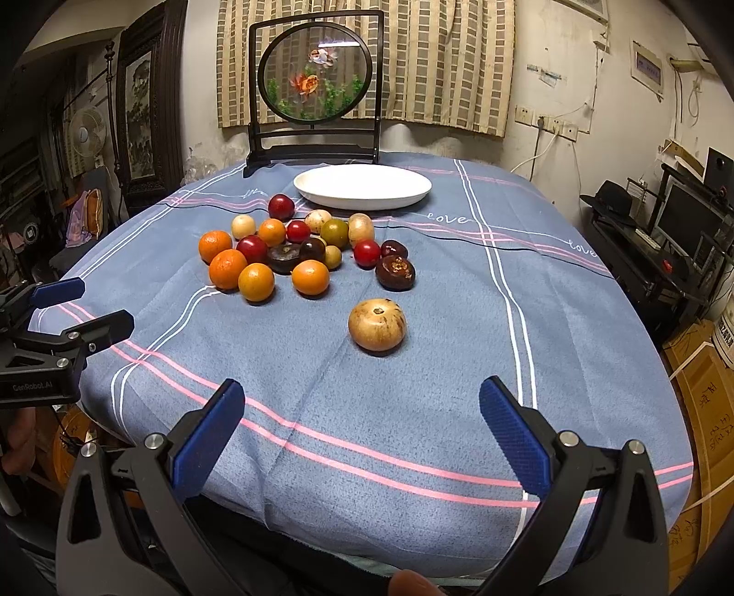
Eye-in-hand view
**Question:** Would you say point column 213, row 312 or point column 394, row 510 is farther from the camera?
**Answer:** Point column 213, row 312.

**Question:** If you measured from the camera, would point column 214, row 298 or point column 365, row 279 be closer?
**Answer:** Point column 214, row 298.

**Question:** Depth estimate for point column 372, row 167, please.
**Answer:** Approx. 59.0 centimeters.

**Question:** When you look at this picture and think about how far things are from the camera, which would you say is nearer, point column 345, row 96 or point column 194, row 363?
**Answer:** Point column 194, row 363.

**Question:** Not the pixel distance, the real one: how far is point column 345, row 96 from point column 394, row 510?
**Answer:** Approx. 77.7 centimeters.

